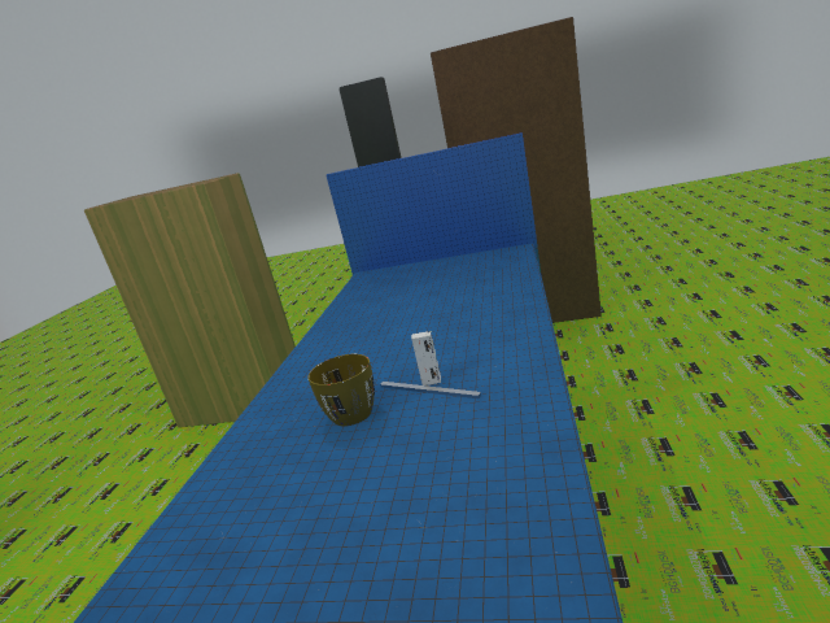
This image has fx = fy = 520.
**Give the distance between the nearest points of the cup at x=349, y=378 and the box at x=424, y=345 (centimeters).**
7.9

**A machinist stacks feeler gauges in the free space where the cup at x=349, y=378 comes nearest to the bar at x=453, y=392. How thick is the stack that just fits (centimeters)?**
4.7

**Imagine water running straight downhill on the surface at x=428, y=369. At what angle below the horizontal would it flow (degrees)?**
90

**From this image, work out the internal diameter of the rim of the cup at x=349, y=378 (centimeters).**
9.6

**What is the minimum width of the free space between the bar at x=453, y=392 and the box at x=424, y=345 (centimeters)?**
0.8

